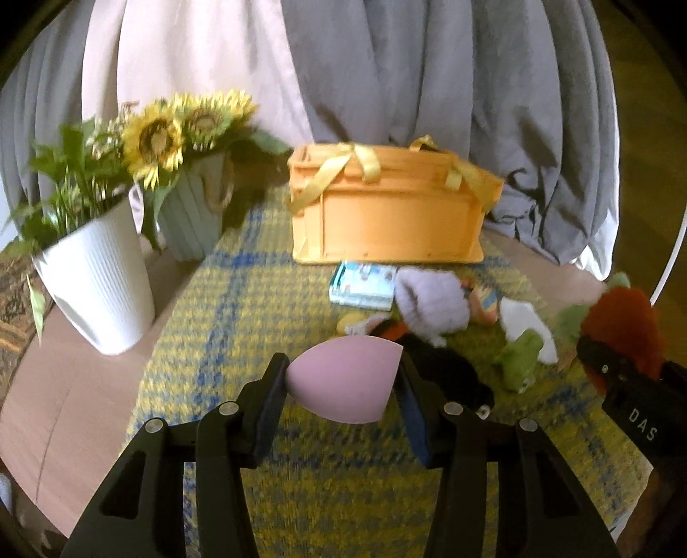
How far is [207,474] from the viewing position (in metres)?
0.045

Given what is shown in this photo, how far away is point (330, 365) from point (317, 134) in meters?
0.532

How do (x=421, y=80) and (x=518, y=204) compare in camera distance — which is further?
(x=518, y=204)

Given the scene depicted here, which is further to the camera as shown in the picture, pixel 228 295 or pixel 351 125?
pixel 351 125

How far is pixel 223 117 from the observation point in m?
0.247

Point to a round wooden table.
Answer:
[65,386]

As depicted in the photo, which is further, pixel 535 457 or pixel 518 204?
pixel 518 204

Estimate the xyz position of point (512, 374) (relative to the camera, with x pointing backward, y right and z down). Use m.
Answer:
(-0.191, 0.154, 0.074)

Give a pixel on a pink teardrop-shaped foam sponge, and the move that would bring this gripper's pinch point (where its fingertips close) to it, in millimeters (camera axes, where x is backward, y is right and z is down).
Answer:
(344,378), offset (35, 2, -2)

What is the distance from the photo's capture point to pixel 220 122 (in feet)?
0.798

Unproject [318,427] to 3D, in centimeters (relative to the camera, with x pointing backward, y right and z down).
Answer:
(-18.2, -1.6, 10.4)

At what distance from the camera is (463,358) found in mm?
182

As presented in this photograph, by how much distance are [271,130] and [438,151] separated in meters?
0.317

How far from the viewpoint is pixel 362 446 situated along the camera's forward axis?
0.560ft

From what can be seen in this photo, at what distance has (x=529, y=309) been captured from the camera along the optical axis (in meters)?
0.261

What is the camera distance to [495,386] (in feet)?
0.678

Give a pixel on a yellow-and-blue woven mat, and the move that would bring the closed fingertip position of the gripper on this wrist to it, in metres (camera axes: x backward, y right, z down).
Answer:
[241,309], offset (-0.154, -0.112, -0.014)

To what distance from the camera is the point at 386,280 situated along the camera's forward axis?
0.288m

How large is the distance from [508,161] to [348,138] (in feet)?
1.154

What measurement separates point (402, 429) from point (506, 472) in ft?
0.459
